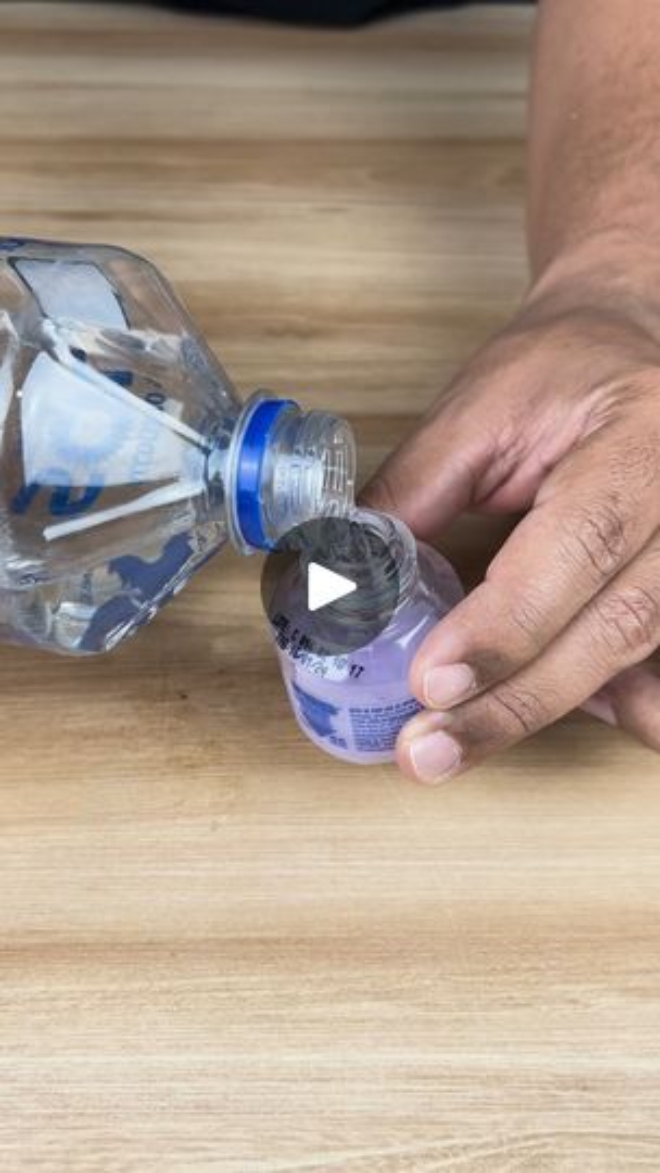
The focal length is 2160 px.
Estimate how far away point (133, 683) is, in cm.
52.5
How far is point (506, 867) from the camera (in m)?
0.484
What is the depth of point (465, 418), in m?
0.531
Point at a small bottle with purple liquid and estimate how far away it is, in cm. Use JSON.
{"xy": [361, 637], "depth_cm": 47.8}
